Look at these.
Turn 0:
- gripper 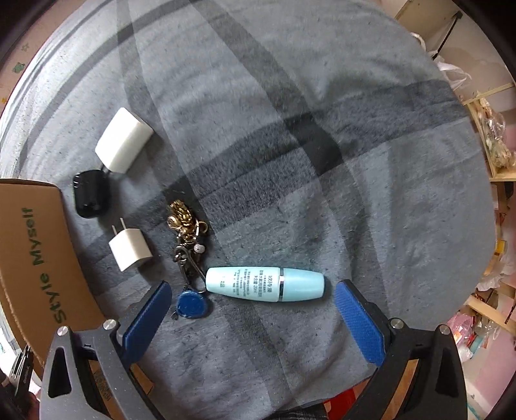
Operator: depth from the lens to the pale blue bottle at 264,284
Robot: 13.5 centimeters
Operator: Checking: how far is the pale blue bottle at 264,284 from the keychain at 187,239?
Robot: 7.0 centimeters
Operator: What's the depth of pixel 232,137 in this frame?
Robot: 14.2 centimeters
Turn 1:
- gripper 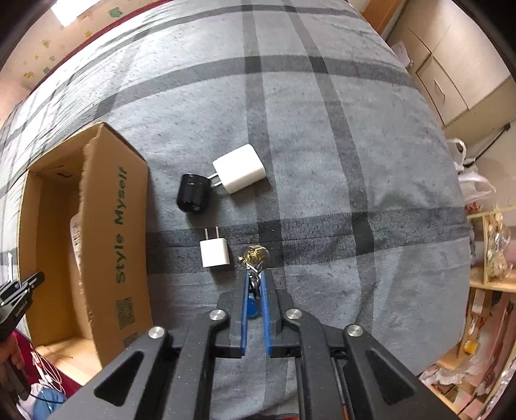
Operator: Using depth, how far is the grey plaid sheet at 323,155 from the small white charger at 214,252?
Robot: 17.8 centimeters
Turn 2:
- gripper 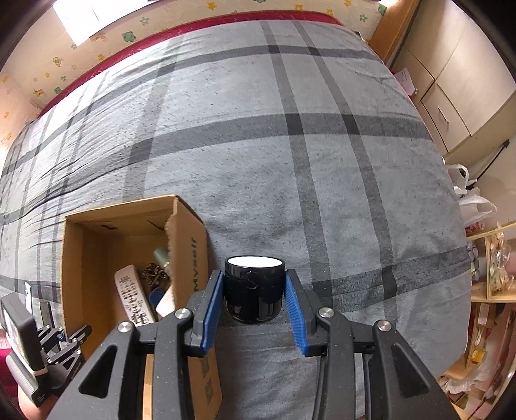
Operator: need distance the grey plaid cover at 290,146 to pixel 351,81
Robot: 28.1 centimeters
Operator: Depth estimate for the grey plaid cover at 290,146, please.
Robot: 32.1 centimeters
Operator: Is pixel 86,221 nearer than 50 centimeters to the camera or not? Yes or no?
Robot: yes
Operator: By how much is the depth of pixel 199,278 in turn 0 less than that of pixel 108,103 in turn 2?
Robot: 24.6 centimeters
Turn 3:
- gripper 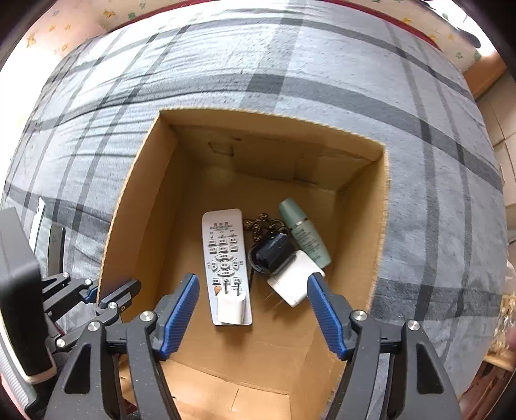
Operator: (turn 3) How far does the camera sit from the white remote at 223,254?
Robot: 21.7 centimeters
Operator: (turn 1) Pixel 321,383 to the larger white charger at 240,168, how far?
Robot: 21.2 centimeters
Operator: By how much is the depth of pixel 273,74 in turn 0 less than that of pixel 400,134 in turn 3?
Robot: 10.8 centimeters
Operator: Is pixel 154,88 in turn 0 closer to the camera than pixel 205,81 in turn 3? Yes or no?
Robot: yes
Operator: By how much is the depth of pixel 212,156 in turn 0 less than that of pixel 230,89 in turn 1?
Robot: 11.2 centimeters
